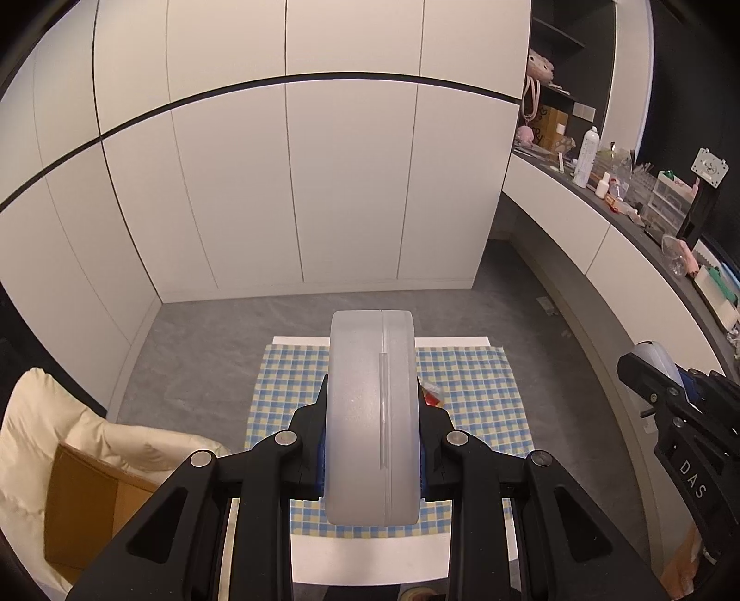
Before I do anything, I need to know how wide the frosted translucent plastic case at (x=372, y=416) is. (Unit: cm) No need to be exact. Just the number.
3
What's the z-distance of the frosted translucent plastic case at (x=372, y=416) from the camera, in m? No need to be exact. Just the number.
0.08
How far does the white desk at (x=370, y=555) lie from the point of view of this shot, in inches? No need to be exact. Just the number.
14
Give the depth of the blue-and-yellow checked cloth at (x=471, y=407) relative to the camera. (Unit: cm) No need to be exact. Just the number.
56
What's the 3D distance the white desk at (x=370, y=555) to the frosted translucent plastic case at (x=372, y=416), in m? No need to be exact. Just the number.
0.47
